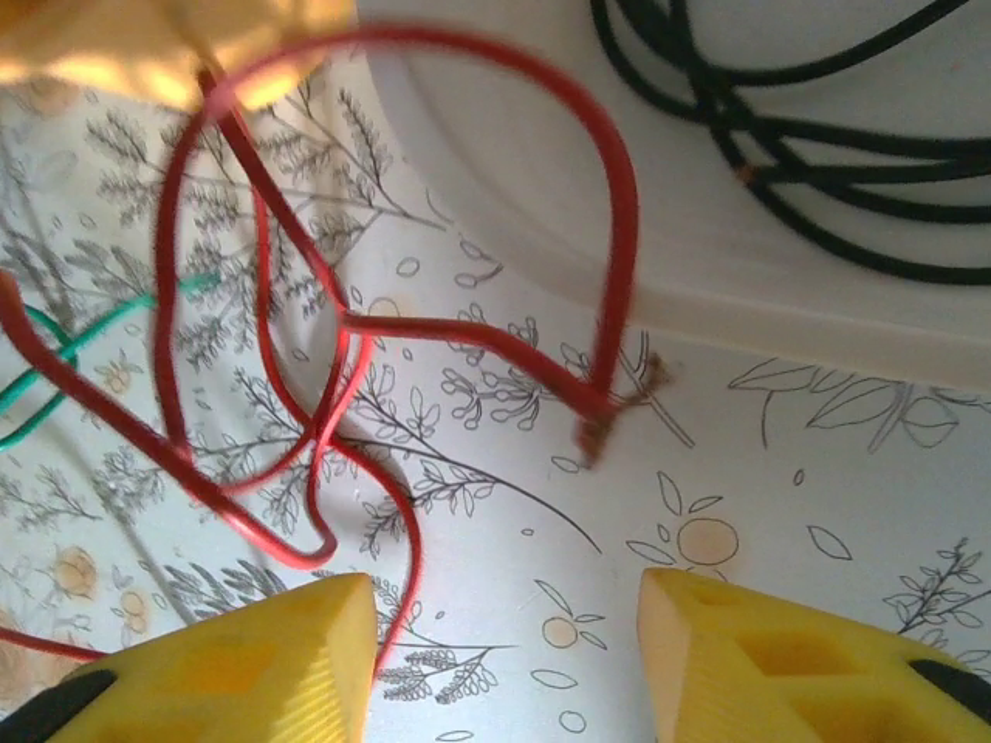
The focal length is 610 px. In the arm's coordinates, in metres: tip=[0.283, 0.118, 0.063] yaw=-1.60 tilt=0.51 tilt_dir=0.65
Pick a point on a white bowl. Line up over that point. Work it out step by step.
White bowl: at (465, 157)
Where the gripper would land: (577, 512)
Offset right in the picture ≈ -0.025 m
Offset up in the picture ≈ 0.084 m
Picture right, in the arm's axes = (cos(yaw), sin(yaw)) = (cos(-1.60), sin(-1.60)) = (-0.029, -1.000)
Picture up, in the arm's axes = (-sin(yaw), cos(yaw)) = (1.000, -0.029)
Move = offset right * picture right + offset up * picture up = -0.025 * (-0.029, -1.000) + 0.084 * (1.000, -0.029) = (0.085, 0.023) m
Target = tip + move = (0.283, 0.118) + (0.085, 0.023) = (0.368, 0.141) m
Length of the move = sqrt(0.085^2 + 0.023^2) = 0.088 m
Lined up before moving (within 0.02 m)? 0.088 >= 0.02, so no
